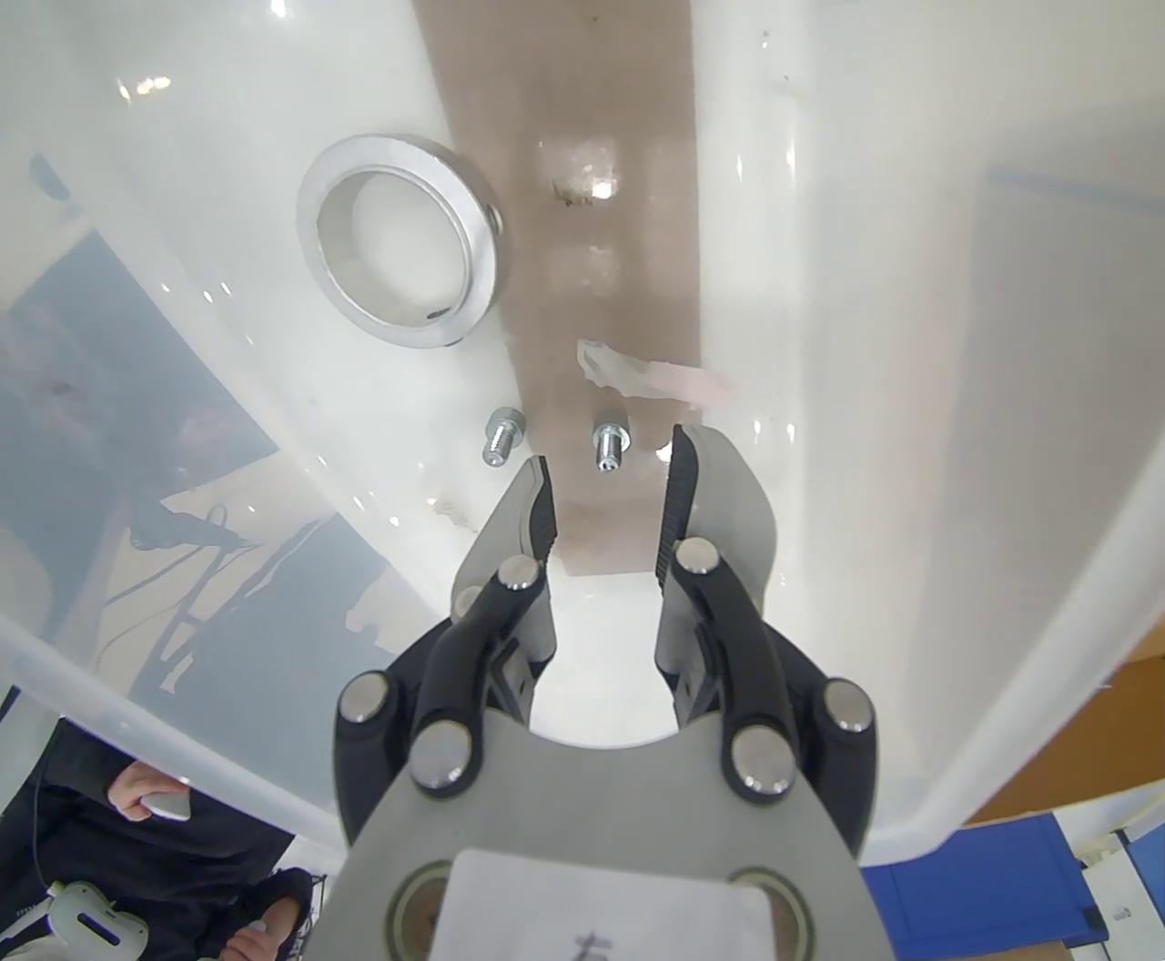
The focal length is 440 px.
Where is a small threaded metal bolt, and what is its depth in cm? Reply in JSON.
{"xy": [507, 425], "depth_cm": 14.1}
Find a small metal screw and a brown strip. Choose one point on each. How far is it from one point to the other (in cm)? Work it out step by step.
Small metal screw: at (612, 439), depth ~ 14.4 cm
Brown strip: at (568, 101), depth ~ 9.7 cm
Offset across the image ~ 7.7 cm
Depth offset = 14.4 - 9.7 = 4.7 cm
Distance = sqrt(offset across the image**2 + depth offset**2) = sqrt(7.7**2 + 4.7**2) = 9.0 cm
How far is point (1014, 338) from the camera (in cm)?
12.1
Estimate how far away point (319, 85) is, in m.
0.094
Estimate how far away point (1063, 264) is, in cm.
10.5
